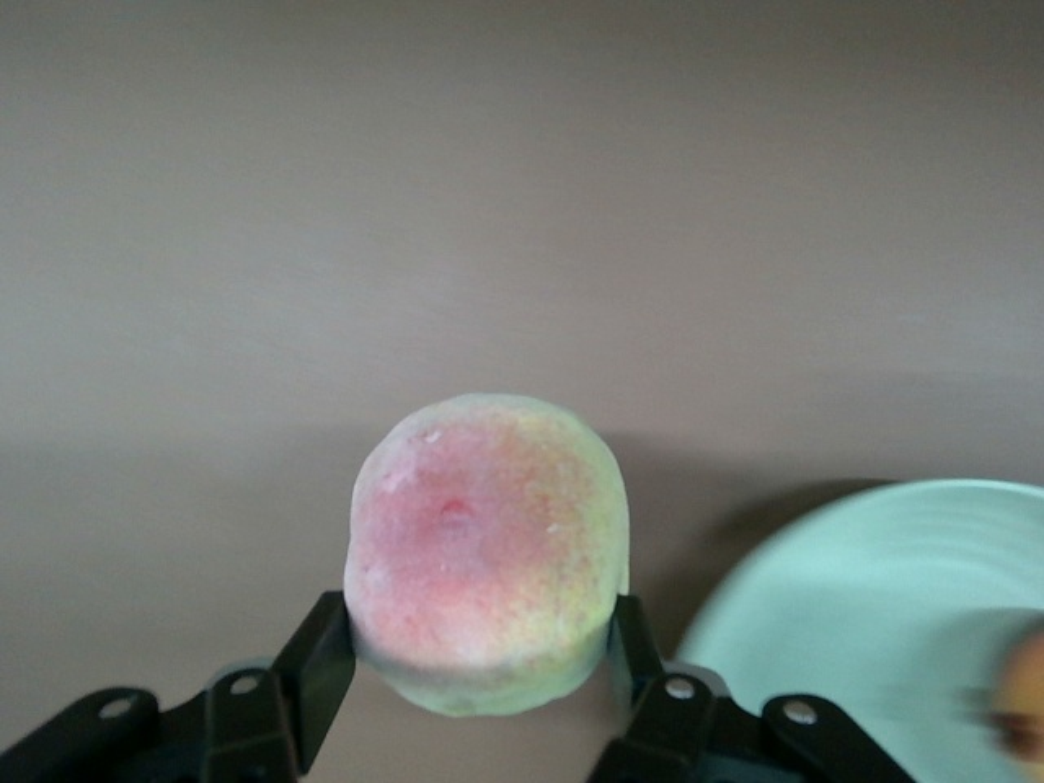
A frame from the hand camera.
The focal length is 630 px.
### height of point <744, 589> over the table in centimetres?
It's 3 cm up.

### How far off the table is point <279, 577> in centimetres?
It's 0 cm up.

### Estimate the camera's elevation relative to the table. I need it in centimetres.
The camera is at 28 cm.

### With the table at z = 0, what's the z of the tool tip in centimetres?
The drop is 11 cm.

